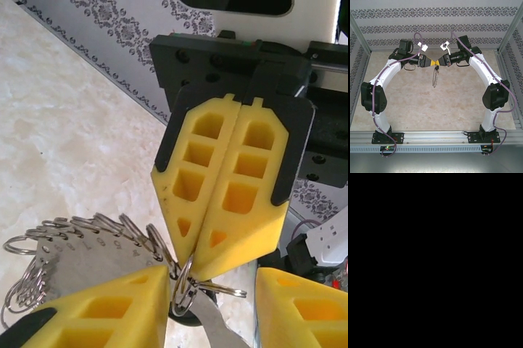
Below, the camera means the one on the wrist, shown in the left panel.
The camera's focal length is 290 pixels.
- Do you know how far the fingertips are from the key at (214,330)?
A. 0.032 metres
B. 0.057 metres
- A
